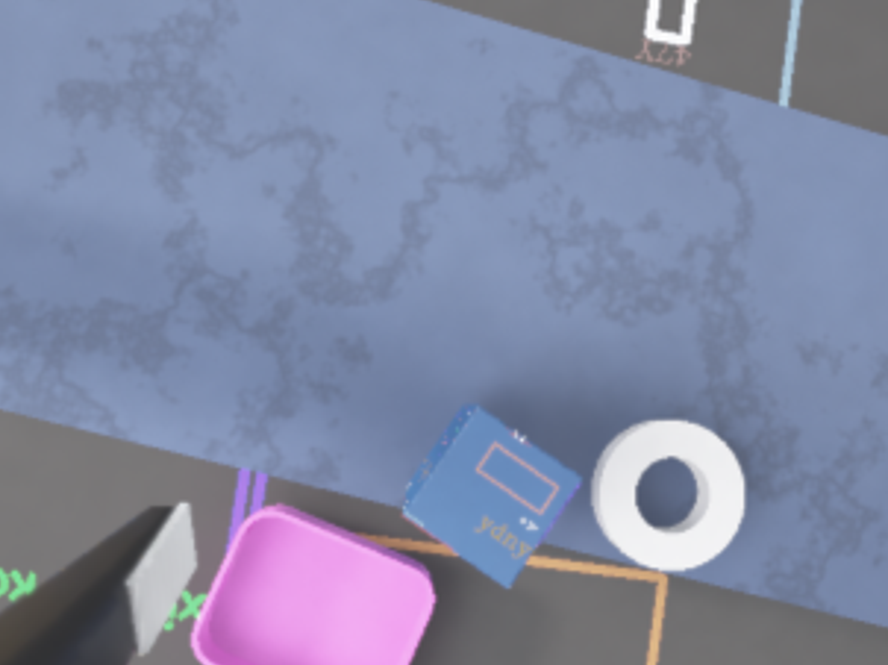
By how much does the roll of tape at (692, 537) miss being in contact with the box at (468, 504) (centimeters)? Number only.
2.5

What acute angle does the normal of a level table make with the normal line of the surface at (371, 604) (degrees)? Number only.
0

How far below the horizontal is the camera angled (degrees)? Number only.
86

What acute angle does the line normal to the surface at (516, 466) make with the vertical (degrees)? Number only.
0

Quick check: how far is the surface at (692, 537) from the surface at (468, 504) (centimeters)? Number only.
14.2

